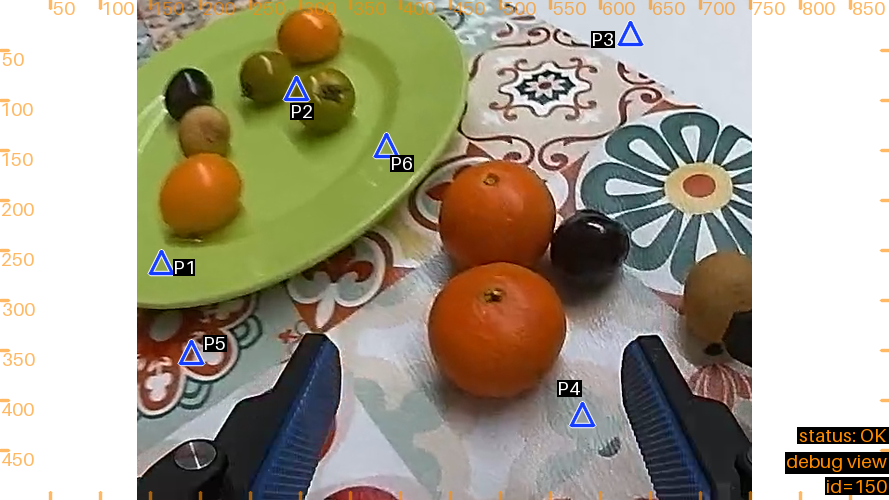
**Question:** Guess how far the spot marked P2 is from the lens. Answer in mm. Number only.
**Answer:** 240

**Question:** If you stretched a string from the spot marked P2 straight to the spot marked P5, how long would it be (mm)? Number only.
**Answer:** 121

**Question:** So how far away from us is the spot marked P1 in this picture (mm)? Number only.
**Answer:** 209

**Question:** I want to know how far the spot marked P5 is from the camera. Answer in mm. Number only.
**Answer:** 198

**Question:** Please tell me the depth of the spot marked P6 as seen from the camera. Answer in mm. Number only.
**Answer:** 232

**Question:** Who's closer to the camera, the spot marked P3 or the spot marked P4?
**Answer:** spot marked P4

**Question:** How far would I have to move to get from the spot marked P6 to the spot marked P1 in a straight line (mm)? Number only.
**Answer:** 104

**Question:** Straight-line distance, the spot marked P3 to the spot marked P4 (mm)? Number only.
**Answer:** 210

